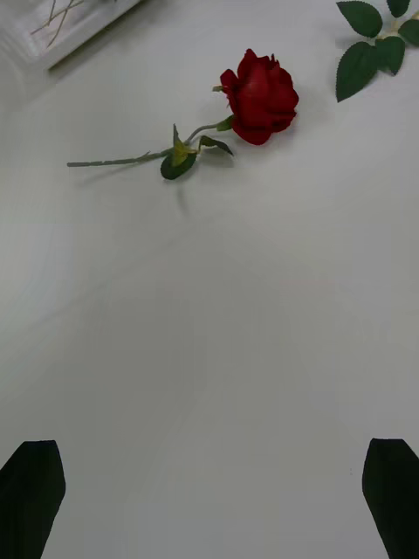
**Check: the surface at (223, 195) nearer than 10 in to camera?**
nope

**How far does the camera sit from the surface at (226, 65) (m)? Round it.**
I'd say 0.48 m.

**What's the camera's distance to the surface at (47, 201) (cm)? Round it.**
I'd say 49 cm.

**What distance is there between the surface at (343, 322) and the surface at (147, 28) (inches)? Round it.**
About 23 in apart.

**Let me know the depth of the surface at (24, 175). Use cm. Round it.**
53 cm or so.

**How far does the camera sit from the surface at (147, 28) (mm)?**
Looks like 572 mm.

